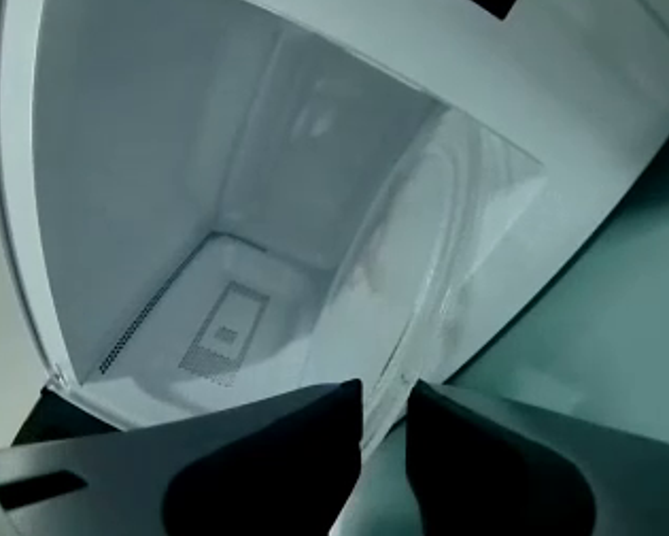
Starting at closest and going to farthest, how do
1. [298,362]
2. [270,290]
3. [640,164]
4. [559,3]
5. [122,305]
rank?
[559,3]
[640,164]
[122,305]
[298,362]
[270,290]

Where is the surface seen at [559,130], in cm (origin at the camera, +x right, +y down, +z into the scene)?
(6.3, -3.8, 7.2)

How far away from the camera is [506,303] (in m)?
0.122

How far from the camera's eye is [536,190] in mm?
86

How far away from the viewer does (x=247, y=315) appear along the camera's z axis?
380 mm

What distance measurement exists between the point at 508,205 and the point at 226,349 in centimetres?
31.5

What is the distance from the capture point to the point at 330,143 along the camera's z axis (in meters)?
0.343

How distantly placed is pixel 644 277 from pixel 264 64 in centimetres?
35.4

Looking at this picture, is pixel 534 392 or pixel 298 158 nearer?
pixel 534 392

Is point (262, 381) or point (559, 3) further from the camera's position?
point (262, 381)

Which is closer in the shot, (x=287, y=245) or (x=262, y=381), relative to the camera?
(x=262, y=381)

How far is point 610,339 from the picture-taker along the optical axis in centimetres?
9.1

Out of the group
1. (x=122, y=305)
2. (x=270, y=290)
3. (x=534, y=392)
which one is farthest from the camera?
(x=270, y=290)

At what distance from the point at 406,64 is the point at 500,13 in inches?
1.08

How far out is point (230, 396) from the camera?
29.8 centimetres

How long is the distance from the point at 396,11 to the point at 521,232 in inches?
3.12

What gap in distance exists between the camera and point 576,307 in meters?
0.109

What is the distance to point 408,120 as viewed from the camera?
30.9 centimetres

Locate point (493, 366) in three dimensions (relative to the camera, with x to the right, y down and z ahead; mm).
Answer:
(77, 51, 144)

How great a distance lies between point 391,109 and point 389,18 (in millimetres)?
269

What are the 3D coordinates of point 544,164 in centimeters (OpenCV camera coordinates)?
(6.2, -3.0, 7.9)

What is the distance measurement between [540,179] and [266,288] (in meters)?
0.368

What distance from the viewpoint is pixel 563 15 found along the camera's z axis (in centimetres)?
5.3
